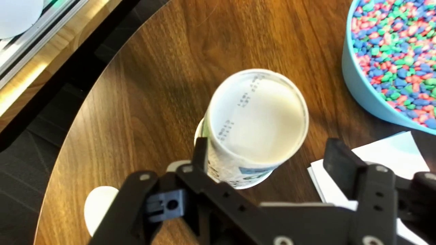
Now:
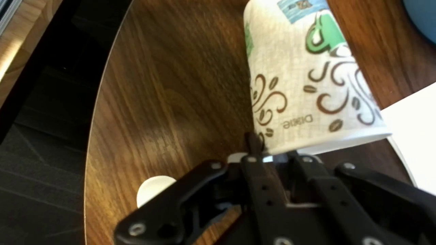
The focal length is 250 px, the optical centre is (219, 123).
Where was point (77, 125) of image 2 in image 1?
hidden
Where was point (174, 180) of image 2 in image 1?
[117, 192]
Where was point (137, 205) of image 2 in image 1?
[84, 211]
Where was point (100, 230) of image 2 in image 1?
[50, 225]
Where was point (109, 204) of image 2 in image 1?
[63, 204]
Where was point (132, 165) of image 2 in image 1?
[90, 175]
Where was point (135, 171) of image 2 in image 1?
[91, 180]
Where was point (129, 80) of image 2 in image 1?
[104, 106]
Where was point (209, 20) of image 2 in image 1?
[179, 68]
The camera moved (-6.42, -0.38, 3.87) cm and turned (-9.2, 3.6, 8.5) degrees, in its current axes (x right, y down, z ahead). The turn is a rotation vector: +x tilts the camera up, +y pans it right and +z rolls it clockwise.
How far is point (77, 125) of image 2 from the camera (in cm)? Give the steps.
Match in image 1: hidden, so can't triangulate
Estimated depth ≈ 118.3 cm
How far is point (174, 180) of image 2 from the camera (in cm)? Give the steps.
Match in image 1: (117, 192)
Lens distortion: small
Corrected for the turn = (117, 192) rotated by (9.2, -3.6, -8.5) degrees = (111, 167)
Disparity in x = 111 − 174 = -63 px
Pixels from centre = 111 − 219 = -108 px
Depth = (focal length × move right − pixels from centre × move ahead) / disparity = (250 × (-6.42) − (-108) × 3.87) / (-63) = (-1605 − (-417.96)) / (-63) = -1187.04 / (-63) = 18.8 cm
